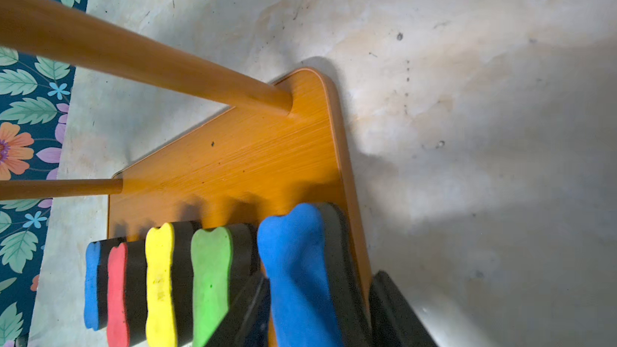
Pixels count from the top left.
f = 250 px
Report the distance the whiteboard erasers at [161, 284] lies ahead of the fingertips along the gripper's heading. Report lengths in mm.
That'd be 45 mm.
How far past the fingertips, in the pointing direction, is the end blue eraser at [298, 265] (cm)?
The end blue eraser at [298, 265]: 0.5 cm.
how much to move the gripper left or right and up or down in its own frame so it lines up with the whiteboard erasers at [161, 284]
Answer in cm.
Move 10.0 cm to the left and 6.4 cm down.
